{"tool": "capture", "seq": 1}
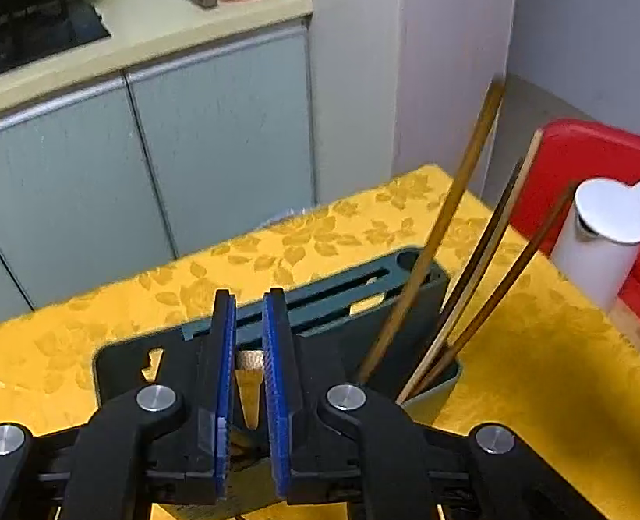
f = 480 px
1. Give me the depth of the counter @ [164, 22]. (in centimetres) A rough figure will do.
80
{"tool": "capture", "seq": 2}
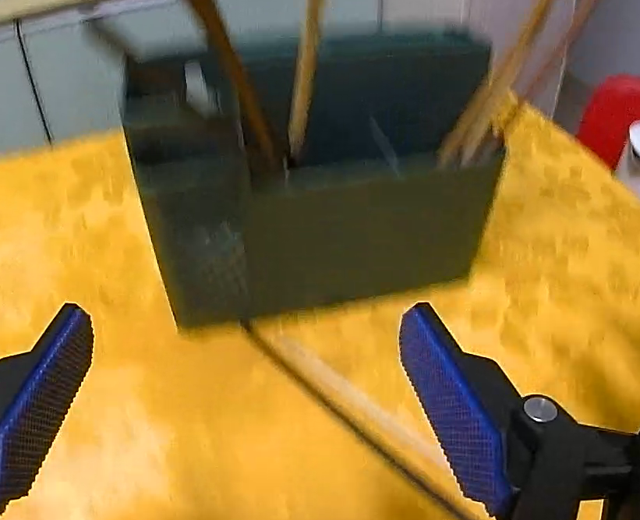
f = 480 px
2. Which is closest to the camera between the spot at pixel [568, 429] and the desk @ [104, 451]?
spot at pixel [568, 429]
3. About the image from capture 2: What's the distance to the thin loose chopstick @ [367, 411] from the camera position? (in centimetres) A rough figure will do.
27
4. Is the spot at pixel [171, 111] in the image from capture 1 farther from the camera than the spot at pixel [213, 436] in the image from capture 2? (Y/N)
Y
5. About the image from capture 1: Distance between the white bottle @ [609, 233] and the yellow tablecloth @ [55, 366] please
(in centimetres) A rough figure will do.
68
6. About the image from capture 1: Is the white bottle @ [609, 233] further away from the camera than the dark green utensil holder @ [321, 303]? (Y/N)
Y
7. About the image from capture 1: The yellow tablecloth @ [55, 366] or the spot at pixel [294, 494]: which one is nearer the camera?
spot at pixel [294, 494]
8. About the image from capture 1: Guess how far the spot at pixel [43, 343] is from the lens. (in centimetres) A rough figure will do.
43
